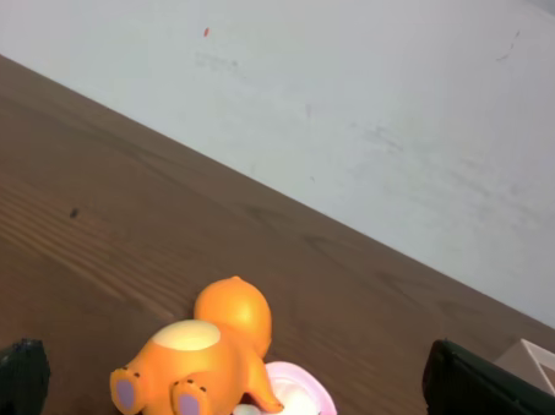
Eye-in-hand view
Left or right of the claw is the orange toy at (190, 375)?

It's left for the orange toy at (190, 375).

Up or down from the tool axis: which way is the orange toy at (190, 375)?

The gripper should go down.

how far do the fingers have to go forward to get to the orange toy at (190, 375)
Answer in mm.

Approx. 82 millimetres.

